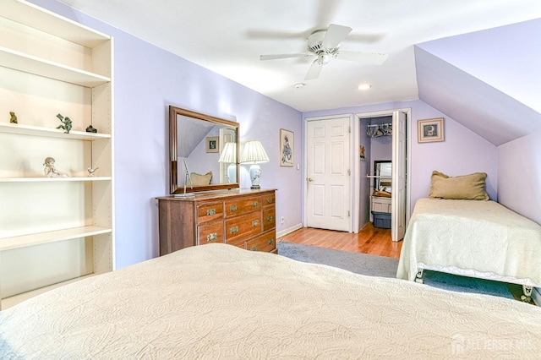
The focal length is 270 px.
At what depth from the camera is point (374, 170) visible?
19.5ft

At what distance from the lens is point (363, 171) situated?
5336 mm

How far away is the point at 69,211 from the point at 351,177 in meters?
4.17

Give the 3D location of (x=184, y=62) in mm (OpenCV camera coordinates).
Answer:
(-903, -1232, 2828)

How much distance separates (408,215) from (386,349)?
171 inches

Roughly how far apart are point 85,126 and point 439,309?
2.38 m

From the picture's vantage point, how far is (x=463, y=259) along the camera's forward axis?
2.34 metres

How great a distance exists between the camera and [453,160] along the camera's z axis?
416 centimetres

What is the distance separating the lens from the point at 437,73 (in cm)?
278

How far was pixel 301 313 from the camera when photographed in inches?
31.5

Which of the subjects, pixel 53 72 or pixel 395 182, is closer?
pixel 53 72

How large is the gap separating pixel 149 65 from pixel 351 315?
102 inches

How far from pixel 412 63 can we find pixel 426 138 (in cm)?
180

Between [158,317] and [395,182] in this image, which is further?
[395,182]

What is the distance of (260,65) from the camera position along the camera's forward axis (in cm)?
298

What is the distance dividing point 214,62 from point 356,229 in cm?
366

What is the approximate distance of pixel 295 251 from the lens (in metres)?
3.77

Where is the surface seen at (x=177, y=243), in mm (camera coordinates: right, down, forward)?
(-825, 569, 2395)

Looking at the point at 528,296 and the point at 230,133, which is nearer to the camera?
the point at 528,296

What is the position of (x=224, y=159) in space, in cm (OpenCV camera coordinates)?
(-56, -25, 329)

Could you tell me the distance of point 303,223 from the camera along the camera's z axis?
5340mm

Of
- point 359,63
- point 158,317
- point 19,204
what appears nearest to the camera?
point 158,317

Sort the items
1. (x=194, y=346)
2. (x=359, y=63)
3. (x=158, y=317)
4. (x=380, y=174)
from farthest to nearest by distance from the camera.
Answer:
(x=380, y=174) → (x=359, y=63) → (x=158, y=317) → (x=194, y=346)
